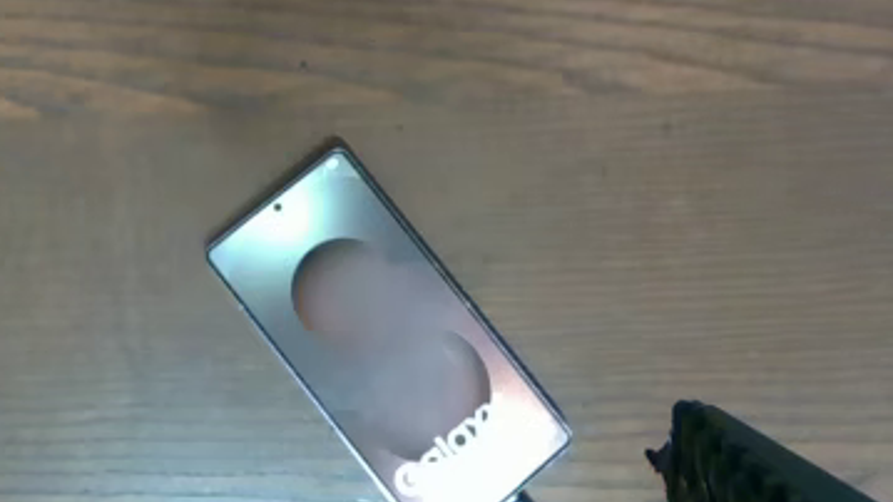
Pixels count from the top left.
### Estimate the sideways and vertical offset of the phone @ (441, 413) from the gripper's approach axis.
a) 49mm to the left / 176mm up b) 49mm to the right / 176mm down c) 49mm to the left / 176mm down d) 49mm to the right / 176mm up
b) 49mm to the right / 176mm down

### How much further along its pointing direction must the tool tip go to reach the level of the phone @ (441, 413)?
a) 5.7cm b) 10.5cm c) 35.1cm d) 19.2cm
d) 19.2cm

